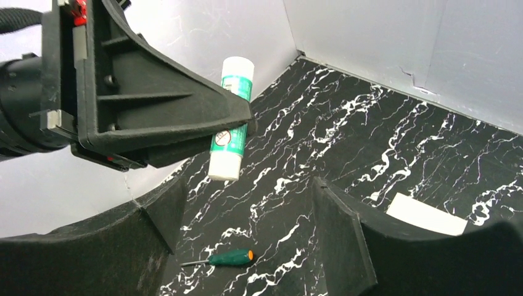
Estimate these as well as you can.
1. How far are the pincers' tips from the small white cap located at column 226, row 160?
0.017 m.
